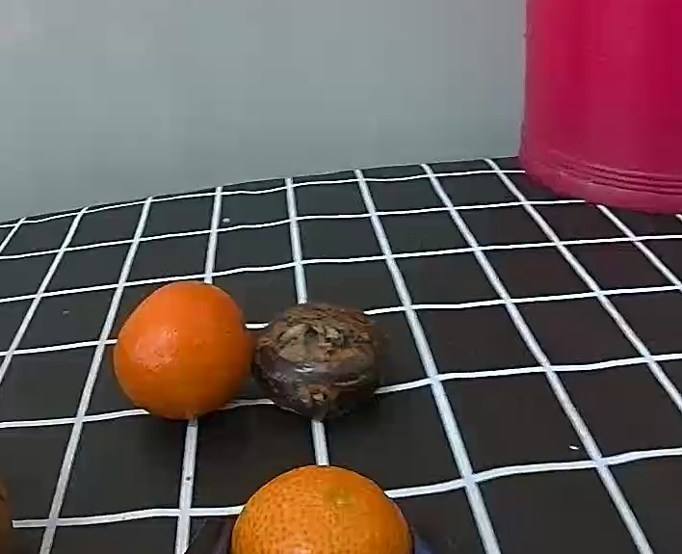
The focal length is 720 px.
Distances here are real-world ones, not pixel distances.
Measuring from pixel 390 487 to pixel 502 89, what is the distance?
316 millimetres

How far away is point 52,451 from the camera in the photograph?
213 mm

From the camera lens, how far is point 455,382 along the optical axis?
0.235 m

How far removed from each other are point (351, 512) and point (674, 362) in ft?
0.522

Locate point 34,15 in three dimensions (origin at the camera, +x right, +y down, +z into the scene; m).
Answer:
(-0.180, -0.160, 0.383)

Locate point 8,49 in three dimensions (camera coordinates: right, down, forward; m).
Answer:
(-0.199, -0.143, 0.389)

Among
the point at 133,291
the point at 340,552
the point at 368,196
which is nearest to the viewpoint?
the point at 340,552

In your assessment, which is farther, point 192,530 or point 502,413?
point 502,413

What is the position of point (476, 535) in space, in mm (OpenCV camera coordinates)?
(35, 66, 176)

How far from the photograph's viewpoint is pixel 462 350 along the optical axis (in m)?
0.251

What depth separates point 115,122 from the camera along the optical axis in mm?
418

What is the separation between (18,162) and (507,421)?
13.62 inches

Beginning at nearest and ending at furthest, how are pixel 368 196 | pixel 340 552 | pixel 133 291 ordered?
pixel 340 552, pixel 133 291, pixel 368 196

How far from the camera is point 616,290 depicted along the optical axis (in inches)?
11.19

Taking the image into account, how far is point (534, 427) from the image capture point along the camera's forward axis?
0.212 m

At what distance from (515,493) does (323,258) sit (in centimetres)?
16.0

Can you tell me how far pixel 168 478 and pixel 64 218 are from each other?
239mm

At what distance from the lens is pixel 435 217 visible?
0.355m

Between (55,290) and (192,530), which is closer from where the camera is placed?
(192,530)

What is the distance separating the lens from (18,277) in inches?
12.99

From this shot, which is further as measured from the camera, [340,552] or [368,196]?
[368,196]

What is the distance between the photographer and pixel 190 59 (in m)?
0.409

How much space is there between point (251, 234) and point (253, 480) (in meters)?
0.170
